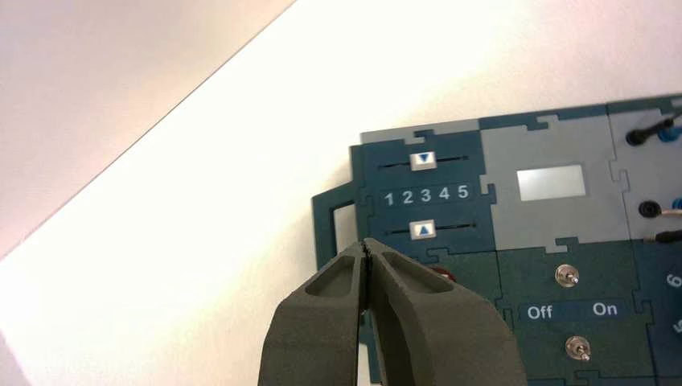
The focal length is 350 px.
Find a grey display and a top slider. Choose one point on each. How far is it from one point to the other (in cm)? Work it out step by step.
Grey display: pixel (549, 182), depth ≈ 27.6 cm
Top slider: pixel (423, 161), depth ≈ 28.6 cm
Difference in the image plane ≈ 10.0 cm
Depth difference = 28.6 - 27.6 = 1.0 cm
Total distance = sqrt(difference in the image plane^2 + depth difference^2) = sqrt(10.0^2 + 1.0^2) = 10.0 cm
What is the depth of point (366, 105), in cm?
38.9
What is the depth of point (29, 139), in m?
0.335
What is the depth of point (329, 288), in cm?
9.3
